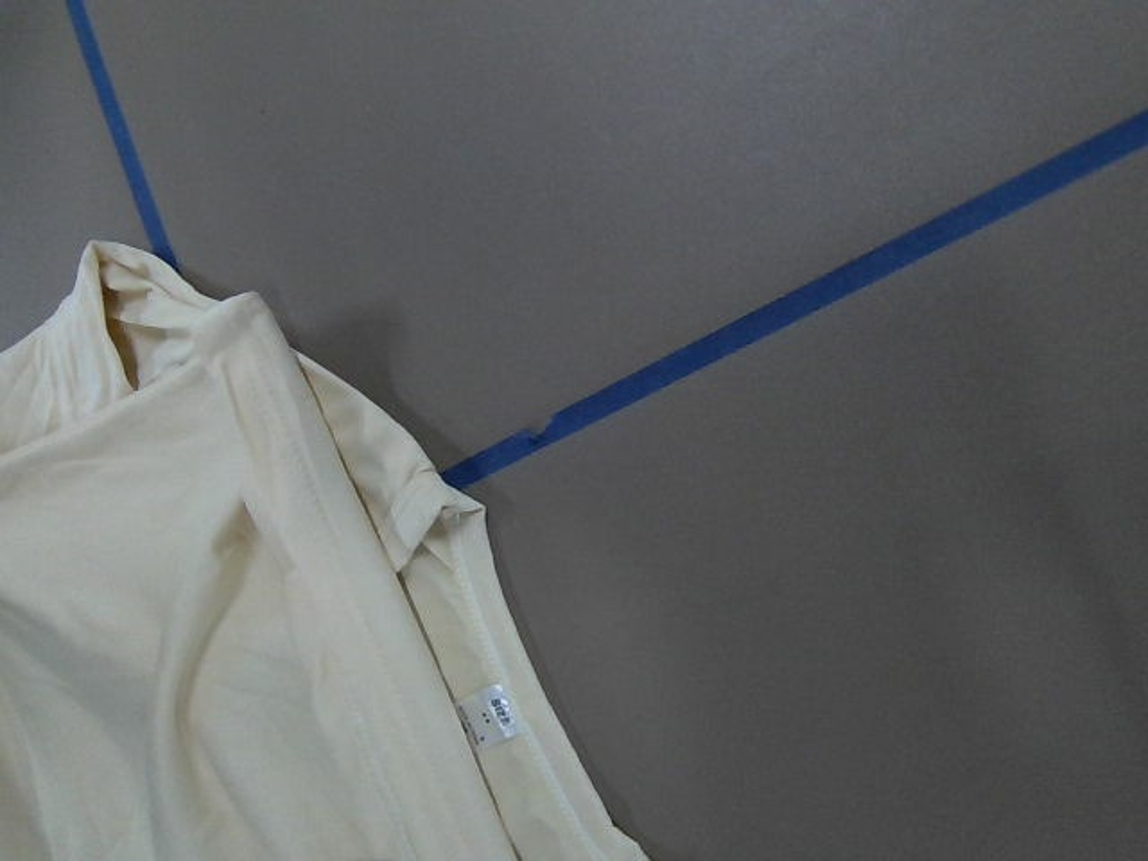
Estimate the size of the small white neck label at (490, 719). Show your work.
Actual size ≈ 2.0 cm
Endpoints: (477, 693), (501, 741)
Size in pixels = √((501 - 477)² + (741 - 693)²) = 54 px
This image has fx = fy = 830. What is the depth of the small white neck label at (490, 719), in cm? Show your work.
Distance from the camera = focal length × actual size / size in pixels = 830 × 2.0 / 54 = 30.7 cm
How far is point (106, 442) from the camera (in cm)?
39.0
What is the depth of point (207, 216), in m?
0.377
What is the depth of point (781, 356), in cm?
28.7
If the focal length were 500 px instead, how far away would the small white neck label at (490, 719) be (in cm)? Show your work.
Distance from the camera = focal length × actual size / size in pixels = 500 × 2.0 / 54 = 18.5 cm
